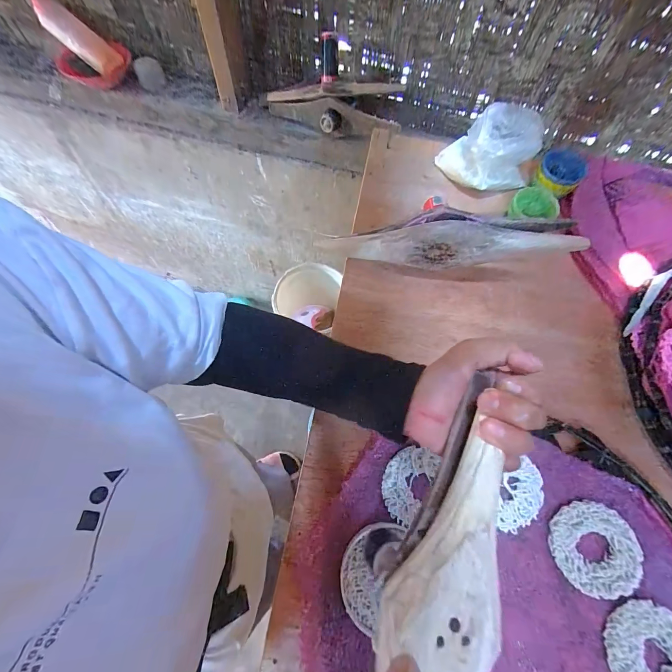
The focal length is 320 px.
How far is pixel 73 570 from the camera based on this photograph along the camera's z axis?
17.4 centimetres

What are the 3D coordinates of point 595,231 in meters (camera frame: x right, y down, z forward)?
(0.371, -0.150, 0.451)

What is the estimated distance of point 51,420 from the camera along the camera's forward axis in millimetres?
173

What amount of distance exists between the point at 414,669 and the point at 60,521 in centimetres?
20.4

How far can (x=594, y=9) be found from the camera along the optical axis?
51.6 centimetres

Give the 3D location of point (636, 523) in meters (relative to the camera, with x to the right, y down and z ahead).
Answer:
(0.295, 0.184, 0.310)

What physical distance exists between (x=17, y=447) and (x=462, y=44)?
83.0 centimetres

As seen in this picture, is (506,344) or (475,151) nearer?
(506,344)

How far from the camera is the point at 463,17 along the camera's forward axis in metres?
0.547

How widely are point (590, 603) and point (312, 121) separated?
2.800ft

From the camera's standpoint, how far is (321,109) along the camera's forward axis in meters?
0.665

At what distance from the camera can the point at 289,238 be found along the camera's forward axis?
0.985m

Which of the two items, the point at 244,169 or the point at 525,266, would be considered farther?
the point at 244,169

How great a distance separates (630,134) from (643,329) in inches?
20.36

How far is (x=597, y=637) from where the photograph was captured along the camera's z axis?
0.919 feet

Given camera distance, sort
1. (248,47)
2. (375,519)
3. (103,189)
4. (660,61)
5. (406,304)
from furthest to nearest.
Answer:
(103,189)
(248,47)
(660,61)
(406,304)
(375,519)

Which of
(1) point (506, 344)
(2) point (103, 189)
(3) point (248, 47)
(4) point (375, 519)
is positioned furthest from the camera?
(2) point (103, 189)

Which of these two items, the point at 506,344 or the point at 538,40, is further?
the point at 538,40

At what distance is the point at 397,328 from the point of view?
0.401m

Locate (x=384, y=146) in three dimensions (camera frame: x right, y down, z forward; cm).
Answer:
(8.3, -32.4, 53.8)

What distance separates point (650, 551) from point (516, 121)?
539mm

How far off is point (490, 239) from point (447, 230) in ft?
0.167

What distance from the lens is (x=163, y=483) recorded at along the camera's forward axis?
0.223 meters
